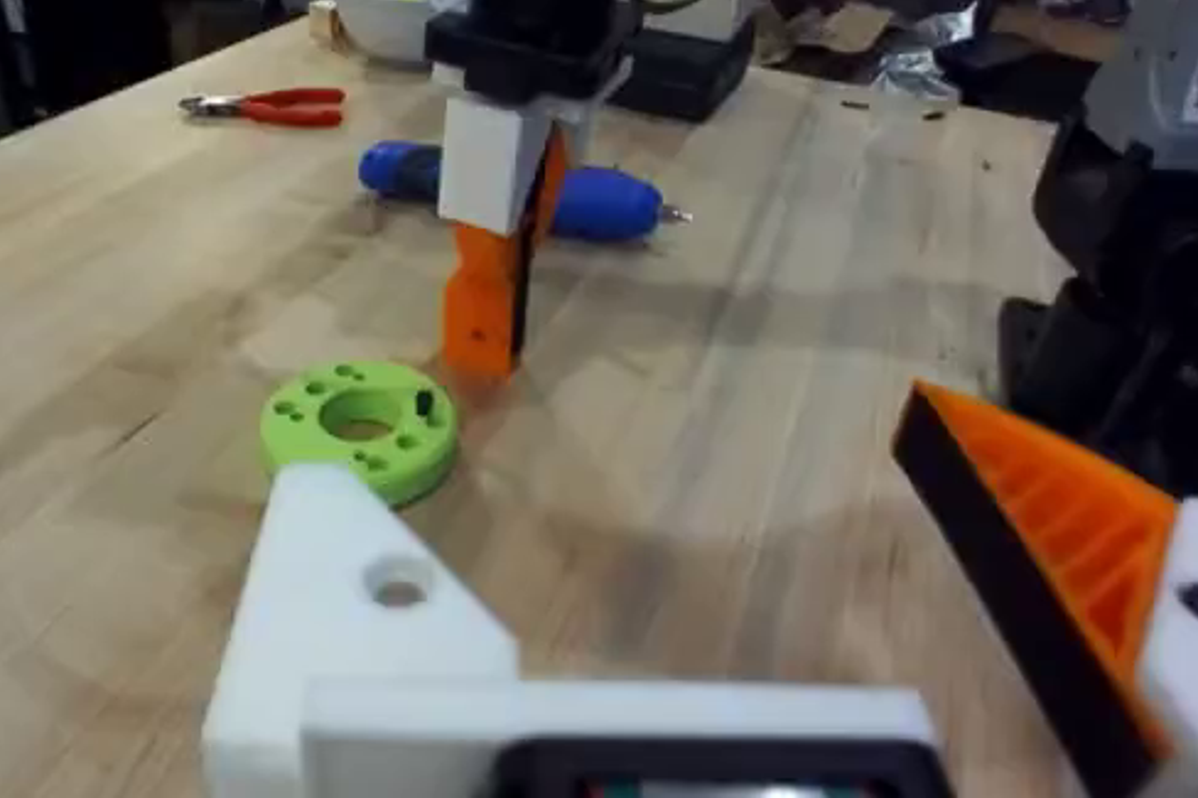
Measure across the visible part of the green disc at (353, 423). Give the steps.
Real size ≈ 8.8 cm
Edge pixels: (271, 400), (455, 452)
Size in pixels = √((455 − 271)² + (452 − 400)²) = 191 px
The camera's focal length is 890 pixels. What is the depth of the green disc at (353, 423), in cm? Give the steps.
Depth = focal length × real size / size in pixels = 890 × 8.8 / 191 = 41.0 cm
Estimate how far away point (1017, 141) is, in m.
0.794
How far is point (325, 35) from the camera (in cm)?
88.3
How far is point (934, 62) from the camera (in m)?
1.221
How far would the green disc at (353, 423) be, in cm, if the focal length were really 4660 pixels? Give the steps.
Depth = focal length × real size / size in pixels = 4660 × 8.8 / 191 = 214.7 cm
